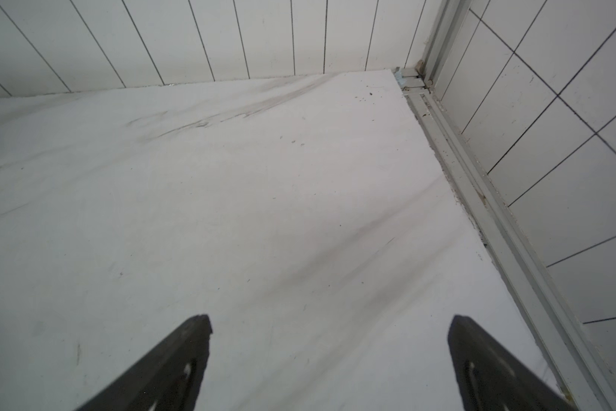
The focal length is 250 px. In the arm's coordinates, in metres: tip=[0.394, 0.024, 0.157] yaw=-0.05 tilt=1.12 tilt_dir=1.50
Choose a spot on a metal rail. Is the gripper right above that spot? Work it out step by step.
Metal rail: at (485, 202)
Where the gripper would land: (320, 365)
Gap right in the image ≈ 0.198 m
Gap up in the image ≈ 0.160 m
Image right, in the arm's axes = (cos(yaw), sin(yaw)) = (cos(-0.05), sin(-0.05)) = (0.999, -0.050)
Image up, in the arm's axes = (-sin(yaw), cos(yaw)) = (0.050, 0.999)
Move = gap right × image right + gap up × image up = 0.198 × (0.999, -0.050) + 0.160 × (0.050, 0.999) = (0.206, 0.150) m
Goal = tip + move = (0.394, 0.024) + (0.206, 0.150) = (0.600, 0.174) m
Distance to move = √(0.206² + 0.150²) = 0.255 m
Lined up (within 0.02 m)? 0.255 ≥ 0.02, so no
